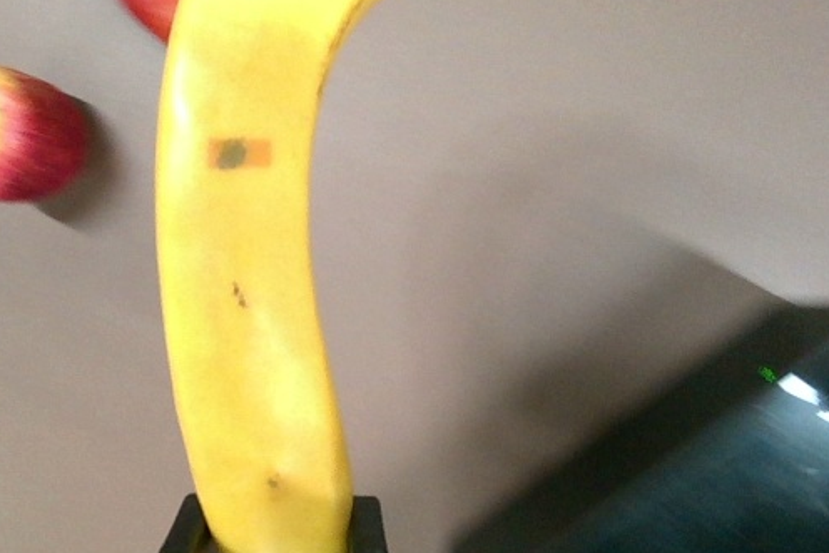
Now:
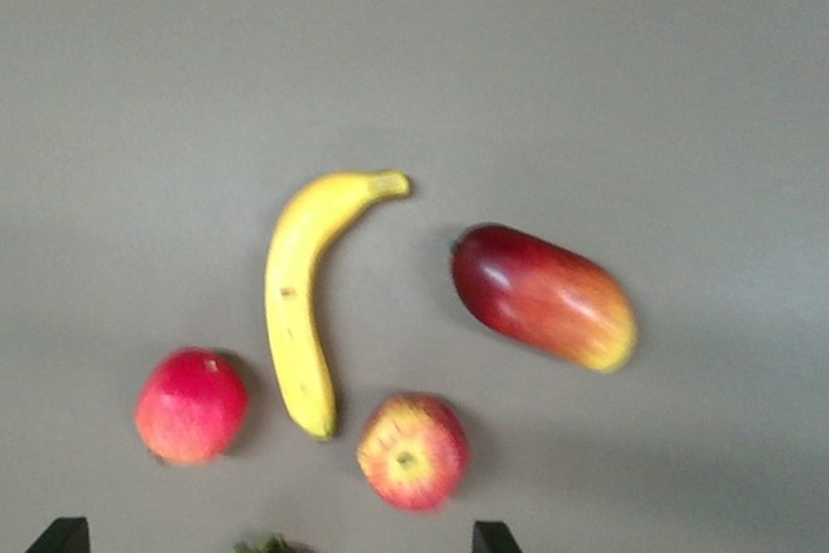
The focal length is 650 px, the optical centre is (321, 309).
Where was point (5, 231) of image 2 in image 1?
out of view
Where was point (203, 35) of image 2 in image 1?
out of view
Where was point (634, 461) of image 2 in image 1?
hidden
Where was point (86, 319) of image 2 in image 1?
out of view
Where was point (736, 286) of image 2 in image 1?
[423, 59]
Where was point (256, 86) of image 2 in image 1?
out of view
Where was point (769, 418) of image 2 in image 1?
[410, 221]
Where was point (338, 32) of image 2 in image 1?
out of view
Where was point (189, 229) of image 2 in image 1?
out of view
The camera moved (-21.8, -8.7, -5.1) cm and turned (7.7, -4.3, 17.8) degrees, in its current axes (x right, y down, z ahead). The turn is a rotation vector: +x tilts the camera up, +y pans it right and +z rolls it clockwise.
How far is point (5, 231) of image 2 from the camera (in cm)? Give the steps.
Same point in image 1: out of view, so can't triangulate
Depth ≈ 53.3 cm
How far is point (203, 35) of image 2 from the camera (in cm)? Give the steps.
Same point in image 1: out of view, so can't triangulate
Depth ≈ 48.1 cm
